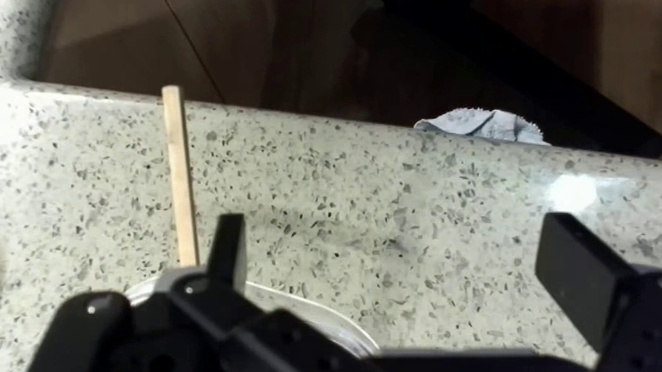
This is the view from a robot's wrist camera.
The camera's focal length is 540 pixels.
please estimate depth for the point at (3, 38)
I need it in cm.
30.6 cm
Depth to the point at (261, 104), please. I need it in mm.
1226 mm
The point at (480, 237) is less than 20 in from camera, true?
Yes
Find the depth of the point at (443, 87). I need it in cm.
122.6 cm
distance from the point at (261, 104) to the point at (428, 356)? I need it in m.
1.161 m
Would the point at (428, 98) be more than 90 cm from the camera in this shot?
Yes
